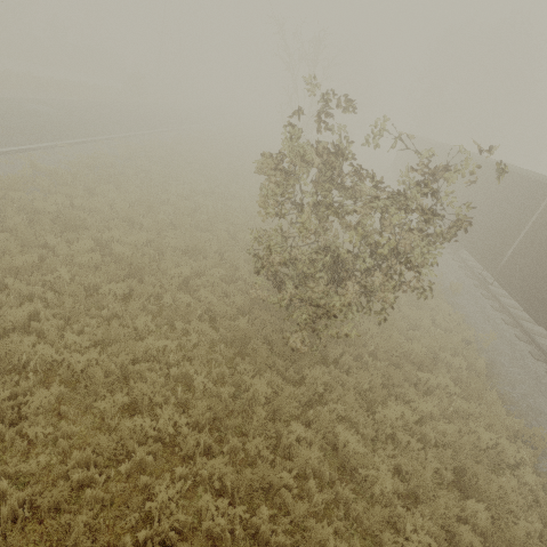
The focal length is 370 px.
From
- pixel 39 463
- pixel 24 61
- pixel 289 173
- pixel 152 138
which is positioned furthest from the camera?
pixel 24 61

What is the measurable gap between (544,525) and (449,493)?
6.57 feet

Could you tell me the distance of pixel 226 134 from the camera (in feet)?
113

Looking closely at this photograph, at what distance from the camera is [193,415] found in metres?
6.03

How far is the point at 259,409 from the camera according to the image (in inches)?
255

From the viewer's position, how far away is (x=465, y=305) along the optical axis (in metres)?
14.9

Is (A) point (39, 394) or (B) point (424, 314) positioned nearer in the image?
(A) point (39, 394)

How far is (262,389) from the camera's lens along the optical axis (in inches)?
279

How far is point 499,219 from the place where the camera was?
628 inches

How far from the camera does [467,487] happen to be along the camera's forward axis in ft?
23.8

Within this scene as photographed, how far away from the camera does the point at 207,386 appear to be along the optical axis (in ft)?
23.0

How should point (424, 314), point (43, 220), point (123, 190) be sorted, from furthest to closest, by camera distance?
1. point (123, 190)
2. point (424, 314)
3. point (43, 220)

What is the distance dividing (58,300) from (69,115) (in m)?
18.9

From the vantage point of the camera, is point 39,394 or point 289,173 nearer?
point 39,394

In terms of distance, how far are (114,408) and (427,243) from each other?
673 cm

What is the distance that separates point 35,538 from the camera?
4280mm

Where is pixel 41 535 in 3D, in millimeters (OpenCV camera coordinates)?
(-2920, 3288, 4330)

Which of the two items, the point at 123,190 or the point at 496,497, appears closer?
the point at 496,497

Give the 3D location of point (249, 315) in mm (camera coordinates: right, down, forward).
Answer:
(-696, 1179, 10078)

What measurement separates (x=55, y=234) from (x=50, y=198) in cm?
151
